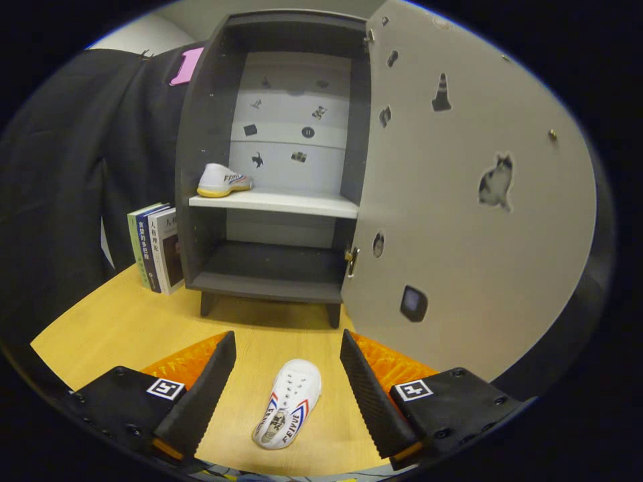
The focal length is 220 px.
Input: From where the camera stands, is the spot at <236, 410> or the spot at <155, 266> closer?
Output: Looking at the spot at <236, 410> and the spot at <155, 266>, what sits nearer the lens is the spot at <236, 410>.
Input: which is deeper the spot at <141, 160> or the spot at <171, 318>
Output: Of the two, the spot at <141, 160> and the spot at <171, 318>, the farther is the spot at <141, 160>.
Input: How far away does the spot at <183, 311> sit from the point where this was shot, in centimetres?
Output: In this image, the depth of the spot at <183, 311> is roughly 29 cm.
Input: Quick check: how far is the spot at <155, 266> from the spot at <171, 318>, in centimetres?
Output: The spot at <155, 266> and the spot at <171, 318> sit about 11 cm from each other.
